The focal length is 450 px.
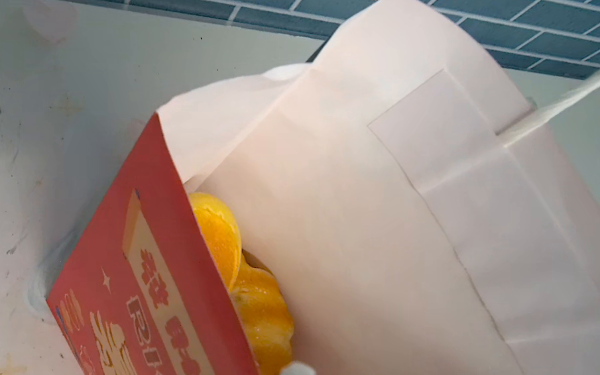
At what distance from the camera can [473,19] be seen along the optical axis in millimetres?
642

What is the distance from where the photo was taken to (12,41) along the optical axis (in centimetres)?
36.5

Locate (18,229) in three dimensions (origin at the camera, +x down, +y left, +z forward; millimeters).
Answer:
(32, 224, 313)

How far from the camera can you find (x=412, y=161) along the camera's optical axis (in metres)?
0.183

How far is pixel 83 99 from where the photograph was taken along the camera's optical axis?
0.384m

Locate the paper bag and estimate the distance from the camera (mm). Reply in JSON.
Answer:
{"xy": [464, 255], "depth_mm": 191}

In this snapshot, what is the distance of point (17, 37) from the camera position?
0.369m

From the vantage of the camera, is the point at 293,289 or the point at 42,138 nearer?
the point at 293,289

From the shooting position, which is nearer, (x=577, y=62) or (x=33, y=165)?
(x=33, y=165)

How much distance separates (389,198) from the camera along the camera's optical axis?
0.198 meters

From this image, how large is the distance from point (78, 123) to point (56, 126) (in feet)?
0.069

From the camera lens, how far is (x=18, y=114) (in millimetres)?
345

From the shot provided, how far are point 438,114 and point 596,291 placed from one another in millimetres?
68

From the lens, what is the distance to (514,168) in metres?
0.167

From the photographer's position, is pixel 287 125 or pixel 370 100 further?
pixel 287 125

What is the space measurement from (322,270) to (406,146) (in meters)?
0.090

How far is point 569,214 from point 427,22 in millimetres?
69

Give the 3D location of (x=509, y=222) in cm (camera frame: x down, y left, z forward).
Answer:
(1.1, -6.4, 17.6)
